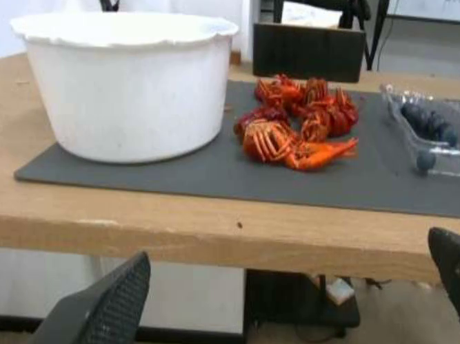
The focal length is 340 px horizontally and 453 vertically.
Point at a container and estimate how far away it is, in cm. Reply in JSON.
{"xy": [132, 83], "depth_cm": 30.1}
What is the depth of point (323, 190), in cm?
32.4
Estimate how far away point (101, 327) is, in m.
0.08
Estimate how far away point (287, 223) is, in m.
0.28
